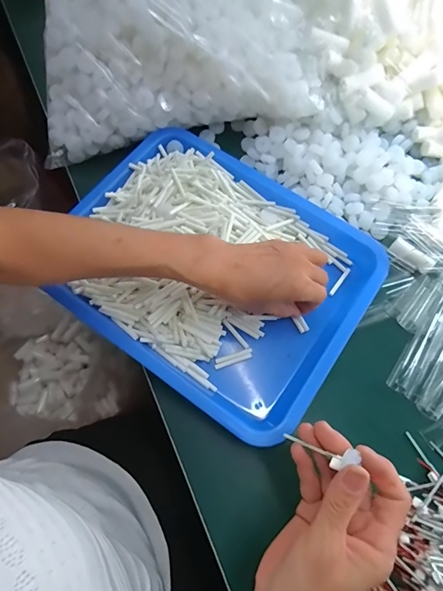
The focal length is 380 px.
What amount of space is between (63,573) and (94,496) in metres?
0.182

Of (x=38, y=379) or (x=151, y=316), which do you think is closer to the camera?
(x=151, y=316)

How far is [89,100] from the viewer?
1.460 ft

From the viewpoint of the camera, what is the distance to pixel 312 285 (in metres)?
0.353

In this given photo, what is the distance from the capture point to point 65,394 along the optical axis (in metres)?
0.885

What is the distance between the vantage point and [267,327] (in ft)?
1.362

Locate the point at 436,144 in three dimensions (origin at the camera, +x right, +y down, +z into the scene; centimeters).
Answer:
(27.8, -19.6, 48.9)

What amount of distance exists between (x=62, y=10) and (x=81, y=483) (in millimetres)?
533

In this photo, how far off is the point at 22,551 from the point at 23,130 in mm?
917

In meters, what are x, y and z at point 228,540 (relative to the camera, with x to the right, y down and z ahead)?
(0.007, 0.233, 0.358)

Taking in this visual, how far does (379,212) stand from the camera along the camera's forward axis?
0.460 meters

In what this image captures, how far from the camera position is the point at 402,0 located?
1.526ft

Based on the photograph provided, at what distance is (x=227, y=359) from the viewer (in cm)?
39.9

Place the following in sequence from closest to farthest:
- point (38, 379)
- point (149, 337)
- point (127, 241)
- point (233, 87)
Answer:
1. point (127, 241)
2. point (149, 337)
3. point (233, 87)
4. point (38, 379)

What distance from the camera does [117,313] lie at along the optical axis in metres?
0.400

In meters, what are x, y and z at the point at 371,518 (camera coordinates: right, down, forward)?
(0.103, 0.153, 0.258)

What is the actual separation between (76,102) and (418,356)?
0.480 m

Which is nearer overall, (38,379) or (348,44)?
(348,44)

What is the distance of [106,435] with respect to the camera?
60.7 centimetres

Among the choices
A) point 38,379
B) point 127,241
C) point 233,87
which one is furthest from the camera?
point 38,379

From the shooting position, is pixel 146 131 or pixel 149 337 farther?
pixel 146 131

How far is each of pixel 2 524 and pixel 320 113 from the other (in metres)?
0.513

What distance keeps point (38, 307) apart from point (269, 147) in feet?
2.201
